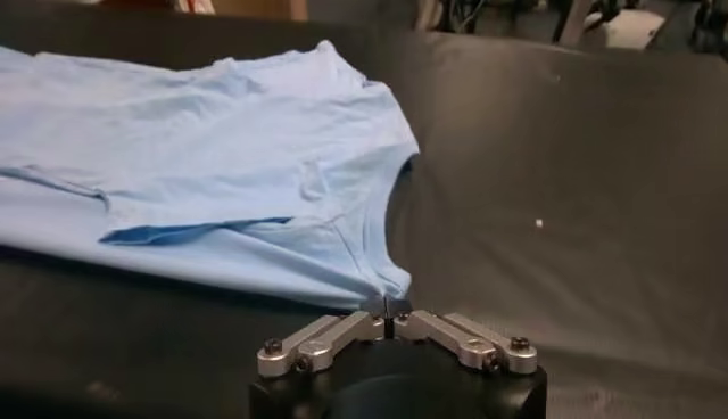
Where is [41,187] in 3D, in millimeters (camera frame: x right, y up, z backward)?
(-262, 23, -299)

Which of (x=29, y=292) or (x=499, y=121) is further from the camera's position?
(x=499, y=121)

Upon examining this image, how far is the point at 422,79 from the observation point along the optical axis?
1.551 ft

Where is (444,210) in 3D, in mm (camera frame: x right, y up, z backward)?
(65, 4, -313)

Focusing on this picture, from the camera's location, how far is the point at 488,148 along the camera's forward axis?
1.226 ft

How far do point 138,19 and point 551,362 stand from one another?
0.732m

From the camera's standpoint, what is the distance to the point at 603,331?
238 mm

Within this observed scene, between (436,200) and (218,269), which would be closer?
(218,269)

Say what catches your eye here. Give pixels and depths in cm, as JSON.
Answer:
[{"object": "T-shirt", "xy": [206, 148], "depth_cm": 33.5}]

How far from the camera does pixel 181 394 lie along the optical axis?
0.211 meters

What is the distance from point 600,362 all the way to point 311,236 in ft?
0.654

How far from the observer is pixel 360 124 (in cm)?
35.6

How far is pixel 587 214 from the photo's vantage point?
312 mm

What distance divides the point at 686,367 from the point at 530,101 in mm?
310

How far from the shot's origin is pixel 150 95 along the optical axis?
1.304 feet

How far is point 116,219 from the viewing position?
0.912 feet

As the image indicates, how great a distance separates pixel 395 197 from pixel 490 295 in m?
0.110

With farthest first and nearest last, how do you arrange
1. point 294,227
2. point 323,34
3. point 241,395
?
point 323,34, point 294,227, point 241,395
